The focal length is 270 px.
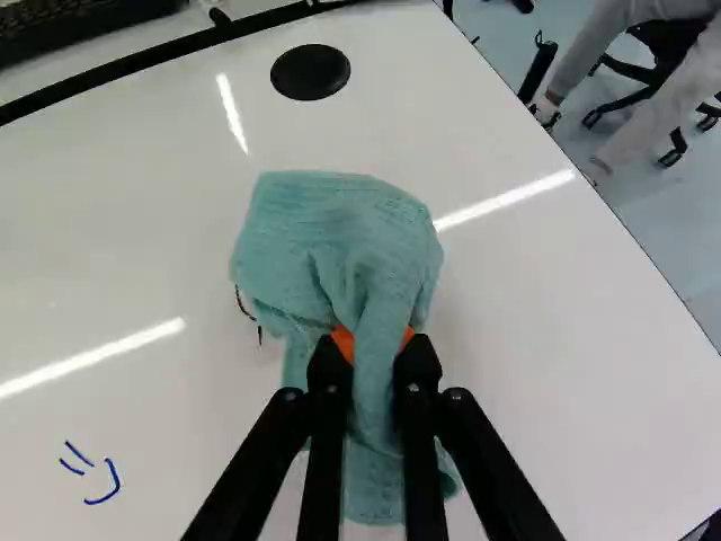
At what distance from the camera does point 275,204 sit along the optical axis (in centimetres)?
16.7

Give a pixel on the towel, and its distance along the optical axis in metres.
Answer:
(337,236), 0.153 metres

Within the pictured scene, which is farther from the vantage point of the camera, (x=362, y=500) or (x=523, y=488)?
(x=362, y=500)

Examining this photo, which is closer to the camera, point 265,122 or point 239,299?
point 239,299

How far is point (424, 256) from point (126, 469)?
250 millimetres

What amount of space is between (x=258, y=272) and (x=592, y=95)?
6.264ft

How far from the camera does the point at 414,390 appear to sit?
12.5cm

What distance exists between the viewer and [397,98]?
289 millimetres

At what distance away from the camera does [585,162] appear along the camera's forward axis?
1203 mm

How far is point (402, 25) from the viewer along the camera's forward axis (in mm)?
326

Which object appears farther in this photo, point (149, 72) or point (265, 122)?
point (149, 72)

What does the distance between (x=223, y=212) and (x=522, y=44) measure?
77.84 inches

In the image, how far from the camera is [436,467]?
0.10 metres

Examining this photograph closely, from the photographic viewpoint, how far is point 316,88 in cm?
29.3

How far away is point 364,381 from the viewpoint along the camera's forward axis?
0.393 ft

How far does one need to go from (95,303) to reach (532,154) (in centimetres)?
41.8

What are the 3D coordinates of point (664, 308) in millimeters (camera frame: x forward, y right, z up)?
(218, 244, -23)

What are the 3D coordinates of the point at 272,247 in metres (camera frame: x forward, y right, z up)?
(0.166, -0.060, 0.021)
